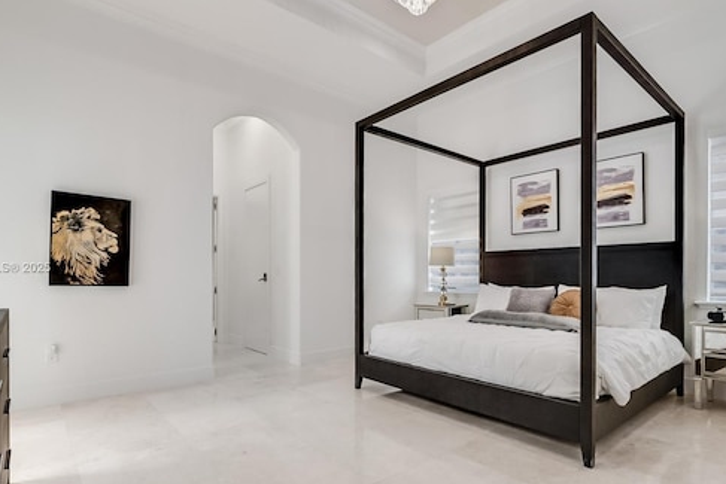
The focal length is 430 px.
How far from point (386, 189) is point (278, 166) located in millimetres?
1457

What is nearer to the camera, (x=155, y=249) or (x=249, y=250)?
(x=155, y=249)

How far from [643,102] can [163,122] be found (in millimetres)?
4344

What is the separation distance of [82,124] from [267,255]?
2.47 metres

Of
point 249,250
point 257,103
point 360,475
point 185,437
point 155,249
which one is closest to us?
point 360,475

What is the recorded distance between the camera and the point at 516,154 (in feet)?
16.0

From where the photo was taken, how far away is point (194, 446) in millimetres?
2385

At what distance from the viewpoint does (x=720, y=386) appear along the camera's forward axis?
3.54 metres

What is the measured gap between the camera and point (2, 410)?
1487 millimetres

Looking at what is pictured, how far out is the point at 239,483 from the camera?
197 cm

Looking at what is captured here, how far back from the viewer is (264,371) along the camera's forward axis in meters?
4.22

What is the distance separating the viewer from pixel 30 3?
10.3 feet

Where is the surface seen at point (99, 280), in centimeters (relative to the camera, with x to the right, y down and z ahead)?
(-211, 31, 328)

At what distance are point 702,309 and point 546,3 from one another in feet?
9.37

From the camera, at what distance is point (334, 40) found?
13.2 feet

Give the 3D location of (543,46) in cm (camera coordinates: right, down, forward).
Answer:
(100, -109, 255)

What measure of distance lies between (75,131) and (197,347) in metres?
2.05

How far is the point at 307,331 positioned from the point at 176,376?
4.91 ft

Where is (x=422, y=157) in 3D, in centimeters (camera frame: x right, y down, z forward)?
(80, -115, 602)

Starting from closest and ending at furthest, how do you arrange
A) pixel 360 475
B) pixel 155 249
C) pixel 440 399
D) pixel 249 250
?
1. pixel 360 475
2. pixel 440 399
3. pixel 155 249
4. pixel 249 250

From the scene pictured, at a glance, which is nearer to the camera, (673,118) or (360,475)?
(360,475)

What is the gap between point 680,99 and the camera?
12.9 feet

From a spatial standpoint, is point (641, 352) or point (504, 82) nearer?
point (641, 352)
